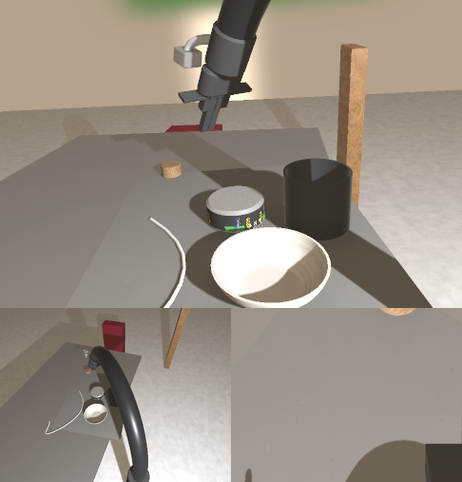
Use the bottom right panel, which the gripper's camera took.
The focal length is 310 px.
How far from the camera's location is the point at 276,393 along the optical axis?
9.17 inches

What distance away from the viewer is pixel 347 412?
22.1 cm

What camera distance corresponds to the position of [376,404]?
21.7 cm

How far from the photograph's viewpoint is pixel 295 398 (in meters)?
0.230

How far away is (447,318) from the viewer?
0.705 ft
